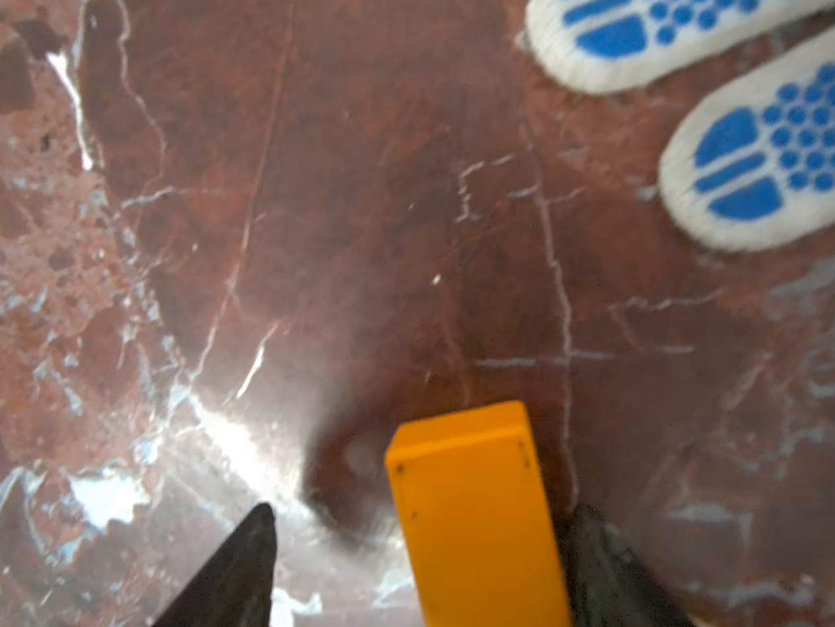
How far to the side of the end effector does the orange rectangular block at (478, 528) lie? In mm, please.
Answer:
That's 13 mm to the right.
